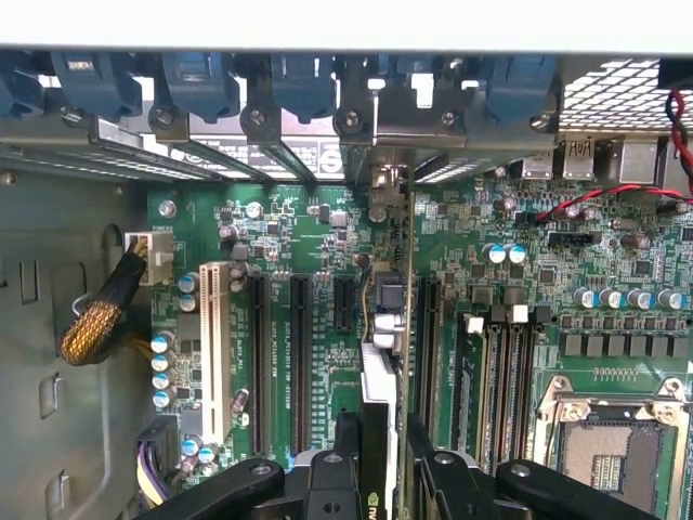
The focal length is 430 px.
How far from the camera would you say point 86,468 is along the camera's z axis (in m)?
0.172

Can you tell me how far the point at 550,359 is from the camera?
8.22 inches

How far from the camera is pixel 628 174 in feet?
0.564

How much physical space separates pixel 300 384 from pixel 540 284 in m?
0.127

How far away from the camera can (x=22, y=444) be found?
0.139m

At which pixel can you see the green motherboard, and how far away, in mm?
(315, 217), 202 mm

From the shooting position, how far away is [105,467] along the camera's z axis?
186mm

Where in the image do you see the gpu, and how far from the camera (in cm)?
(387, 326), 14.8 cm

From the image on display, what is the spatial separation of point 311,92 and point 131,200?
0.153 m

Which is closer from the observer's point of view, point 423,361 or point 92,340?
point 92,340

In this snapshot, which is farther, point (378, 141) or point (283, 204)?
point (283, 204)

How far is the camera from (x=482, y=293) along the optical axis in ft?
0.667

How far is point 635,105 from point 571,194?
7.4cm

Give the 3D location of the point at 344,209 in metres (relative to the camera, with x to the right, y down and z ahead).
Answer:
(0.000, -0.026, 0.202)

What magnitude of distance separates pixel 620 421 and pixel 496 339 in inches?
3.06

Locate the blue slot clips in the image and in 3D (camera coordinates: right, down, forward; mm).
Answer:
(304, 81), at (-8, -34, 79)

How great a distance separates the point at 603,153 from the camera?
0.597 ft

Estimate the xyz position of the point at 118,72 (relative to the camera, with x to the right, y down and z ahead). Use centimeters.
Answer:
(-4.3, -3.7, 8.0)

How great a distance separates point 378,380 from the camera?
128 mm

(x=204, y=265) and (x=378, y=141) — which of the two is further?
(x=204, y=265)
